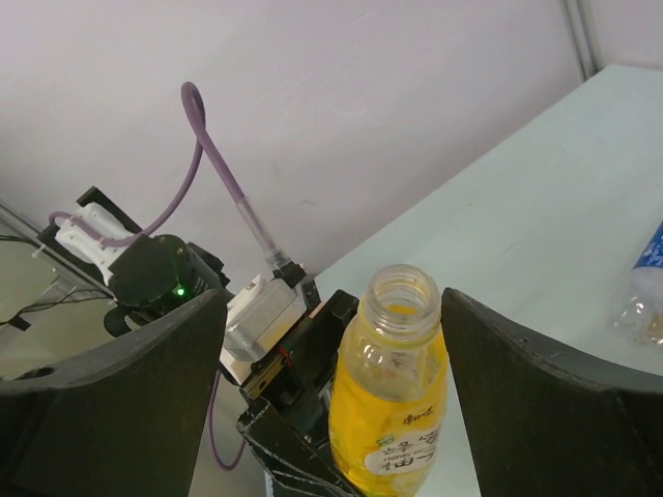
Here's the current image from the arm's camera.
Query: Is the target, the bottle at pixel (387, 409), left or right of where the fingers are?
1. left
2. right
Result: 2
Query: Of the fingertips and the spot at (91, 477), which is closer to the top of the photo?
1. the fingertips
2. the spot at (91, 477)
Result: 1
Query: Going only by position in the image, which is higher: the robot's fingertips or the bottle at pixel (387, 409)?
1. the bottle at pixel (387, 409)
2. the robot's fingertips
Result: 2
